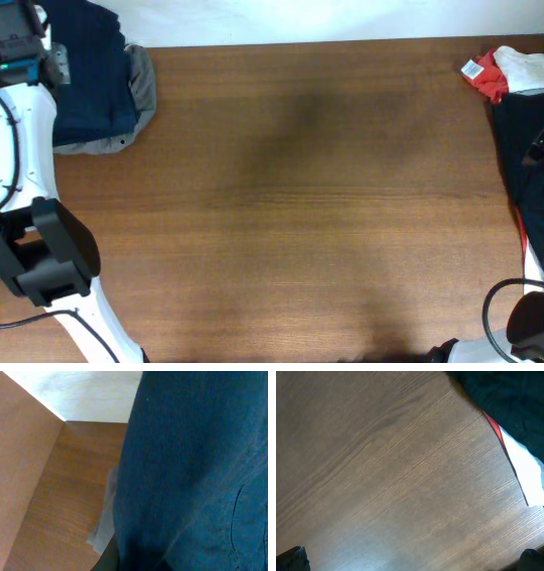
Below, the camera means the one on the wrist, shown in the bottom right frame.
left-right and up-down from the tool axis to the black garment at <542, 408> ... 6.6 inches to the right, then 1.2 inches up
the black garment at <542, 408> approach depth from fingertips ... 9.2 inches
